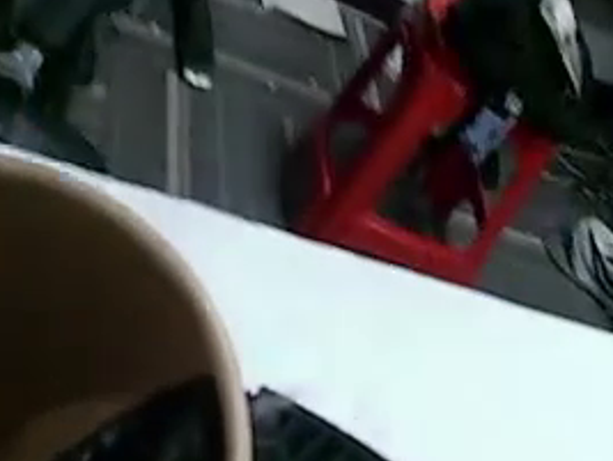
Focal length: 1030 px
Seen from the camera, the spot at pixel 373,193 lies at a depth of 1.60 m.
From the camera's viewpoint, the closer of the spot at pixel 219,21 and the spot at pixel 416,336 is the spot at pixel 416,336.
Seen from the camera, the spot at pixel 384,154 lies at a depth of 1.56 m.
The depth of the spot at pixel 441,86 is 1.48 m.
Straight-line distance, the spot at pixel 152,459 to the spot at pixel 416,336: 0.45 m.
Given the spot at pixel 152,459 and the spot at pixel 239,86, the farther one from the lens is the spot at pixel 239,86.
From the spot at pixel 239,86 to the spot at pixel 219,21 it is 0.19 m.
